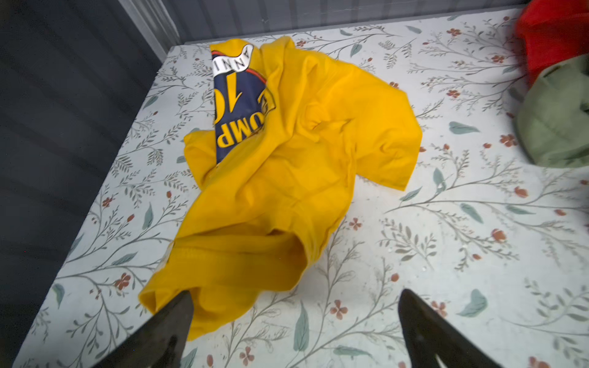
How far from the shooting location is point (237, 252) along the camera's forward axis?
15.0cm

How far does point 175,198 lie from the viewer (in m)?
0.254

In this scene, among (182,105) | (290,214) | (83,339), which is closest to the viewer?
(290,214)

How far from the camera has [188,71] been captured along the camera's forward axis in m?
0.362

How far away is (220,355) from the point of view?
17.9 cm

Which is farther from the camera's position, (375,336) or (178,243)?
(375,336)

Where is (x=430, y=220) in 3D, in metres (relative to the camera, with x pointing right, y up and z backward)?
(0.135, -0.034, -0.205)

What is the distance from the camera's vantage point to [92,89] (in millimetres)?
305

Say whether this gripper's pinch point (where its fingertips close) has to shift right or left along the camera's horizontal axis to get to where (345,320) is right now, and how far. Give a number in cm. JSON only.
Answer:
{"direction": "right", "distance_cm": 4.5}

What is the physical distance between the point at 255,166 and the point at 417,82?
0.264 m

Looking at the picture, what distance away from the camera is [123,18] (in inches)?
14.03

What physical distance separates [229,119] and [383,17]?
36.6cm

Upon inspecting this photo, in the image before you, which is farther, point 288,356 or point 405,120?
point 405,120

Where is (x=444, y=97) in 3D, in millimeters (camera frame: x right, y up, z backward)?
(196, 105, -268)

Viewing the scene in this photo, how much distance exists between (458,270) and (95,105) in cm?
49.7

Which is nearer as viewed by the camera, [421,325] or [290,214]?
[421,325]

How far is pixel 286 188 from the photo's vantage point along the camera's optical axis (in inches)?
6.31

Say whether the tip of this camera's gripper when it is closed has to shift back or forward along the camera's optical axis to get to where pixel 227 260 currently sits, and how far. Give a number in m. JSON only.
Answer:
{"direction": "forward", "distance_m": 0.054}

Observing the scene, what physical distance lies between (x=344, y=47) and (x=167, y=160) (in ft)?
1.035

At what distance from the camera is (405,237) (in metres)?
0.201

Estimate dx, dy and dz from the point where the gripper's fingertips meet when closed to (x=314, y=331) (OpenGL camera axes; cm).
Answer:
(1.8, -6.8, -8.4)

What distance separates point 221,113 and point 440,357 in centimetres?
23.5

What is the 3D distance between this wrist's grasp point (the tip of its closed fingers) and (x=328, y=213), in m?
0.092

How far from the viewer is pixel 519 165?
0.711 feet

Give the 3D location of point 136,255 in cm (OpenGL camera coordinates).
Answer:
(-17.5, -7.4, -22.9)

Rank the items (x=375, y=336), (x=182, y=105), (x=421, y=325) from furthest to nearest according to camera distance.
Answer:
(x=182, y=105) → (x=375, y=336) → (x=421, y=325)

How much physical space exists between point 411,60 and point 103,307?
475 mm
